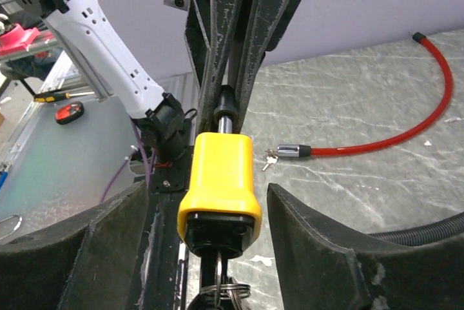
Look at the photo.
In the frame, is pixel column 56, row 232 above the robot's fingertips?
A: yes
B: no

B

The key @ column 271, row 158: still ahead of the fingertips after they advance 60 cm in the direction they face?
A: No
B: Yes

A

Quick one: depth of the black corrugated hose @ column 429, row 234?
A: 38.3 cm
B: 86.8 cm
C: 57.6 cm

A

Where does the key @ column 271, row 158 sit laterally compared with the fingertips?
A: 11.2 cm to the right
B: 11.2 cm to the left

A

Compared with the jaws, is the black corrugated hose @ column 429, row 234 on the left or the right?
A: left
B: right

B

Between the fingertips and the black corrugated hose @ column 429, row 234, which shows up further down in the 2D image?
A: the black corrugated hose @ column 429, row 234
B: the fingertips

A

